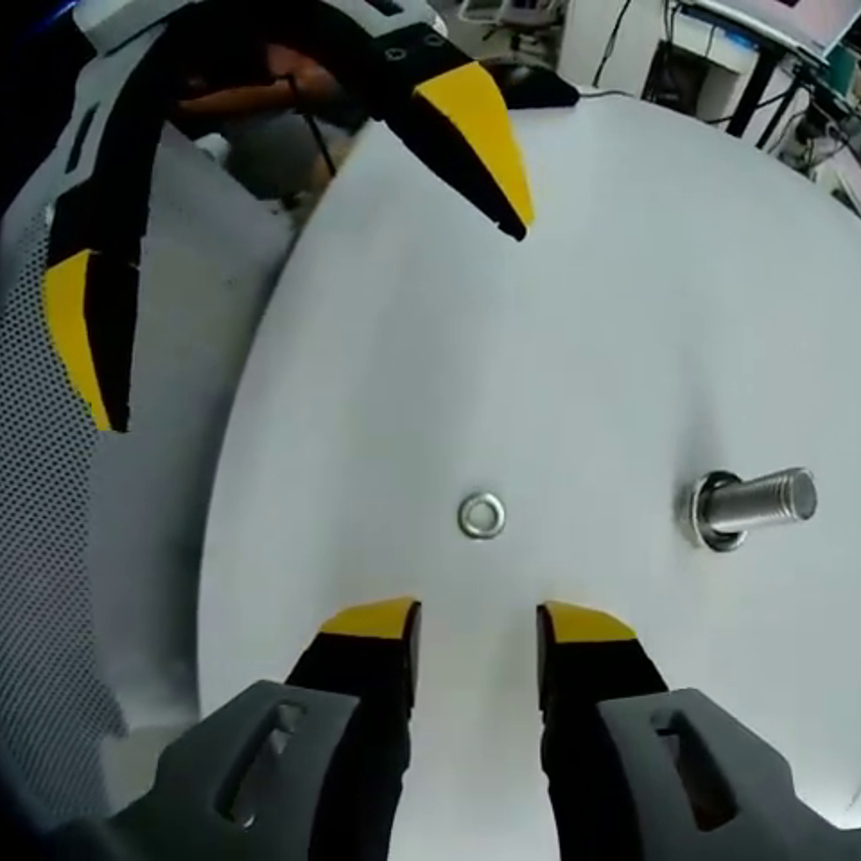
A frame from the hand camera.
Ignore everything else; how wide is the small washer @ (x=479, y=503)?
roughly 1.9 centimeters
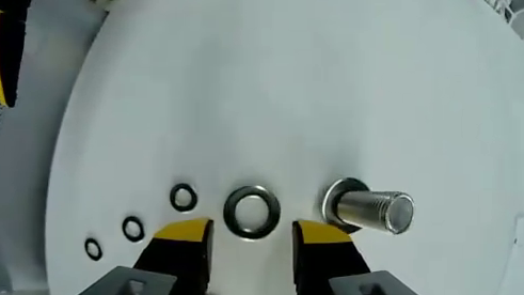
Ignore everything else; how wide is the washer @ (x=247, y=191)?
roughly 3.5 centimeters
